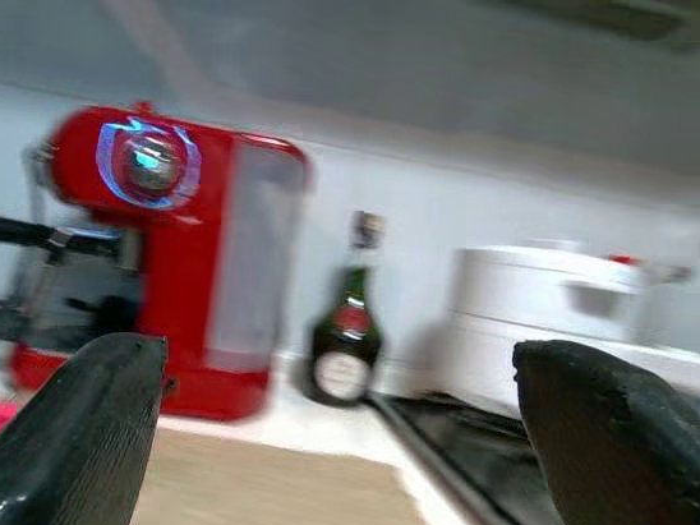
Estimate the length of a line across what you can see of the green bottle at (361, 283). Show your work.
Real size ~ 24.4 cm
Endpoints: (329, 404), (380, 217)
Size in the image = sqrt((380 - 329)**2 + (404 - 217)**2) = 194 px
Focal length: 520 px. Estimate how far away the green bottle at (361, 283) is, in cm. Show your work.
Distance from the camera = focal length * real size / size in the image = 520 * 24.4 / 194 = 65.4 cm
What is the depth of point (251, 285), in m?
0.50
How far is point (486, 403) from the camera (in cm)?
53.5
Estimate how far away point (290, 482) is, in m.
0.39
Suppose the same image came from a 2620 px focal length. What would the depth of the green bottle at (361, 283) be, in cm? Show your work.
Distance from the camera = focal length * real size / size in the image = 2620 * 24.4 / 194 = 329.5 cm
